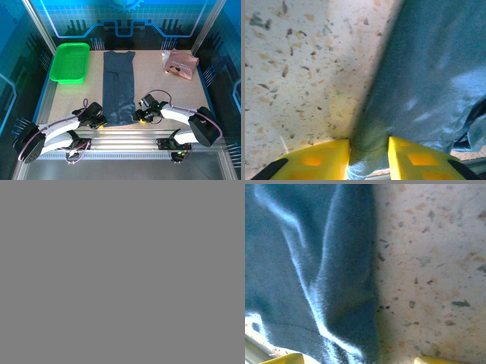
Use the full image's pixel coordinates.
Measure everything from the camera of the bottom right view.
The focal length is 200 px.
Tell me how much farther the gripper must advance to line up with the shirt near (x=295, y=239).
Approx. 2.6cm.
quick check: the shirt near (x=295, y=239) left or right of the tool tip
Left!
